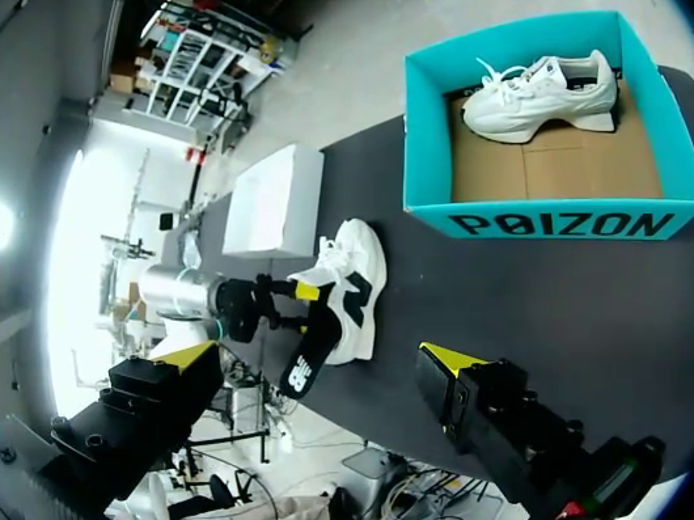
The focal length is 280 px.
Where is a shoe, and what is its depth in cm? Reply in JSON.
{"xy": [351, 267], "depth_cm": 51.2}
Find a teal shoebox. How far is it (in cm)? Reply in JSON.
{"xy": [458, 186], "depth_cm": 42.8}
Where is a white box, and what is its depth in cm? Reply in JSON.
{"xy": [273, 215], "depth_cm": 88.1}
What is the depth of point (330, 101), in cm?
211.7
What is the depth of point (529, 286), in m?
0.321
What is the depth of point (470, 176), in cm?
41.3
